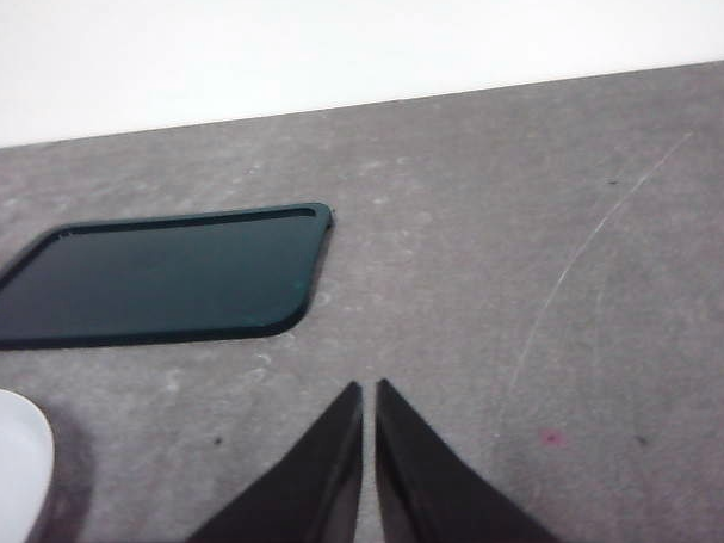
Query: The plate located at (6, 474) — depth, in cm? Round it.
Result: ~27 centimeters.
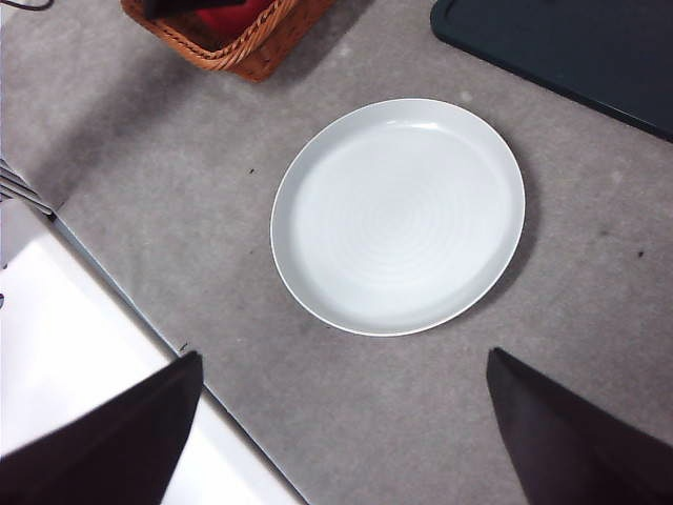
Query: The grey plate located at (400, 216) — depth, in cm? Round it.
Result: ~35 centimeters.
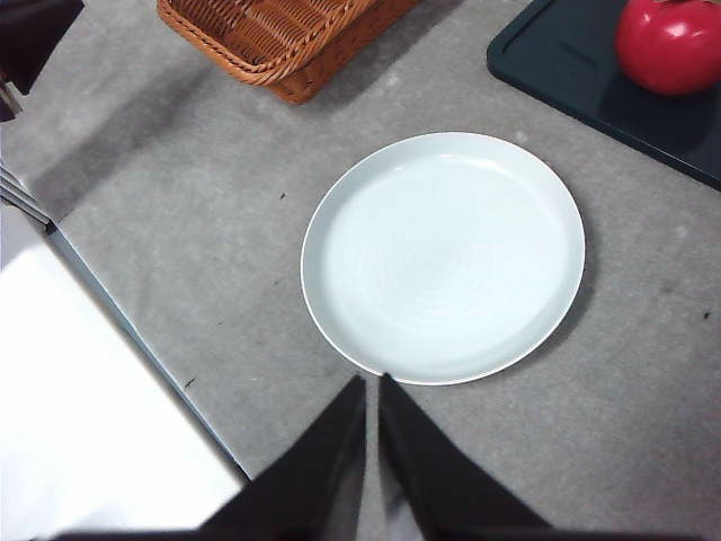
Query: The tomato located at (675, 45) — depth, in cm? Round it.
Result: ~31 centimeters.
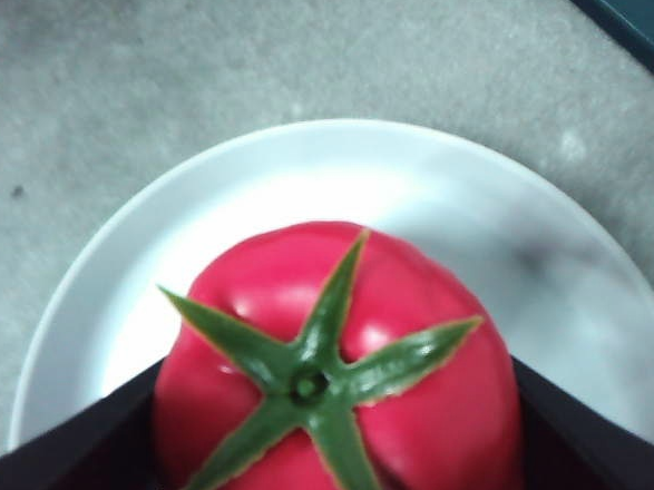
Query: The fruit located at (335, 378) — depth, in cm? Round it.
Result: ~9 centimeters.
